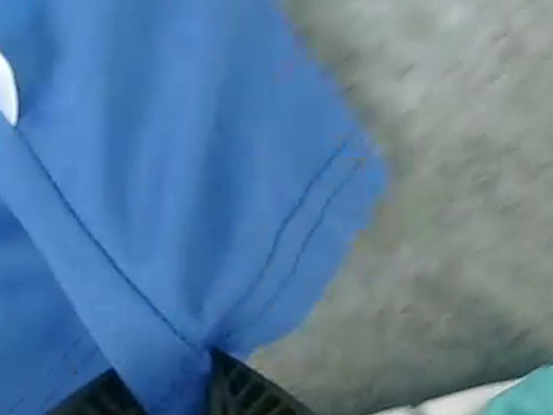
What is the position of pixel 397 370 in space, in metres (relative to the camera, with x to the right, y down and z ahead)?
(0.044, 0.060, 0.248)

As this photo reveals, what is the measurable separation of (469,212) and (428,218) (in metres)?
0.014

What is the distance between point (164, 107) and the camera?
15.4cm

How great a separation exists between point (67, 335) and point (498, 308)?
0.496ft

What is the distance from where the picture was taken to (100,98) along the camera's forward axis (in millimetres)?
147

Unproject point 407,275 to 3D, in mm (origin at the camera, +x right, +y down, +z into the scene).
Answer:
(46, 24, 239)

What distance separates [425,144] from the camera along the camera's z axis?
0.752ft

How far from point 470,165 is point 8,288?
6.06 inches

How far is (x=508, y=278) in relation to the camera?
9.72 inches

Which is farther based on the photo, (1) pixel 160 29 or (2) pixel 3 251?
(2) pixel 3 251

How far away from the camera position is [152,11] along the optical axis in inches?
6.03

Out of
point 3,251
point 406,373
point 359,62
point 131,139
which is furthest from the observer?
point 406,373

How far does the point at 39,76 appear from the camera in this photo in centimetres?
14.6

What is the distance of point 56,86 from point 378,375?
158 millimetres

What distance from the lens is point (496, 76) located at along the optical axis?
229 millimetres

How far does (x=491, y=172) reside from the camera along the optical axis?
0.236 metres

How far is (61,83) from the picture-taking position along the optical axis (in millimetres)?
146

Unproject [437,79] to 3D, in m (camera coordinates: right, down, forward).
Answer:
(0.051, -0.041, 0.225)

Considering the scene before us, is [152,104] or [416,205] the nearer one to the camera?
[152,104]

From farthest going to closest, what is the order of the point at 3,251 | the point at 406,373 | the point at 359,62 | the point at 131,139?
1. the point at 406,373
2. the point at 359,62
3. the point at 3,251
4. the point at 131,139

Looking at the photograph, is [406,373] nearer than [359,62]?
No

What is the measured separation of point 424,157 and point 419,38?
38 mm

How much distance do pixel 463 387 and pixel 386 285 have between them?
0.053m
